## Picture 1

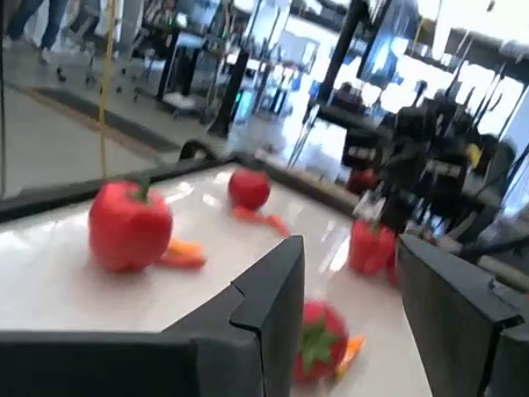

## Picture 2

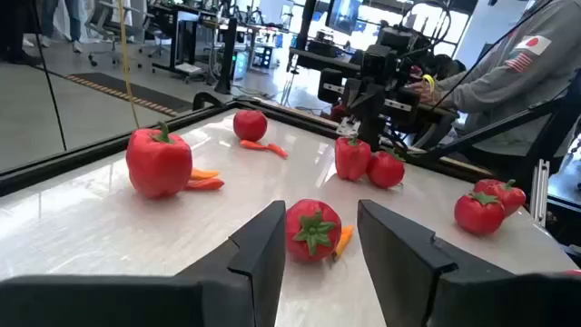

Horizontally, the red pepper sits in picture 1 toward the left.
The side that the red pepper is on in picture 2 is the left.
